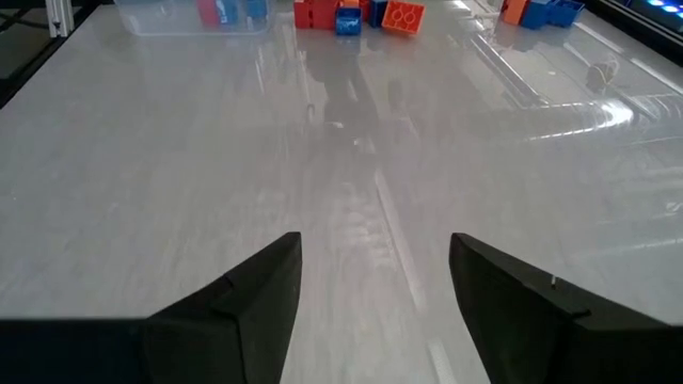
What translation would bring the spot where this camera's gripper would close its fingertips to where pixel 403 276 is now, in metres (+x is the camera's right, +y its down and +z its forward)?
(0.030, 0.035, 0.106)

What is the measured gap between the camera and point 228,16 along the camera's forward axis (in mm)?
437

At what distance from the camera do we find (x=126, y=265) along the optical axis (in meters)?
0.220

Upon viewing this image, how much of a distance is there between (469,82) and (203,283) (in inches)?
12.81

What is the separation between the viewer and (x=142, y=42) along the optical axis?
0.441 m

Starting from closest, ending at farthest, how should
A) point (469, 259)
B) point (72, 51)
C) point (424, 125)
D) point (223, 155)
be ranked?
point (469, 259), point (223, 155), point (424, 125), point (72, 51)

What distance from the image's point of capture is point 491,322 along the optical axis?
81 millimetres

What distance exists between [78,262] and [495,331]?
0.249m

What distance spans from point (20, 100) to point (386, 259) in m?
0.400

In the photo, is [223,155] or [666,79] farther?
[666,79]

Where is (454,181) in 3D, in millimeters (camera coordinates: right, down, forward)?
(90, -7, 271)

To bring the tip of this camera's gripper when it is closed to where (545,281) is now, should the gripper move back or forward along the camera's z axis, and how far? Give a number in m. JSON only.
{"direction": "back", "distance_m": 0.038}

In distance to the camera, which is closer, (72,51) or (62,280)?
(62,280)

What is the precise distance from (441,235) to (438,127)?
0.122m

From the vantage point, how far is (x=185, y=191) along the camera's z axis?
264mm

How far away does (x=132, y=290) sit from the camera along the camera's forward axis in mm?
208

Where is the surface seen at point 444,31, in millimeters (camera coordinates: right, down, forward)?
(141, -214, 461)

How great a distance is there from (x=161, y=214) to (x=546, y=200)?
0.284 meters

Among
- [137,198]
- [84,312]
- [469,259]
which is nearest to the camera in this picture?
[469,259]

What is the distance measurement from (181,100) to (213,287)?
328mm

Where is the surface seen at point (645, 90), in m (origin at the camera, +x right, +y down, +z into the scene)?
(0.325, -0.107, 0.364)

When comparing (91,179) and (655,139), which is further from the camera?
(655,139)

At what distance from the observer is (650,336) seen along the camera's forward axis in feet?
0.143

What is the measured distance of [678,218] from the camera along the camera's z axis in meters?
0.246

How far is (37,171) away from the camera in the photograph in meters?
0.279

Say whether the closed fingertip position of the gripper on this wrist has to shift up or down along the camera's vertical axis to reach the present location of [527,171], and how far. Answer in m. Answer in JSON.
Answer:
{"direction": "up", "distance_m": 0.035}

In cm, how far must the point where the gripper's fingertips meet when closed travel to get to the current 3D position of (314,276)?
11.4
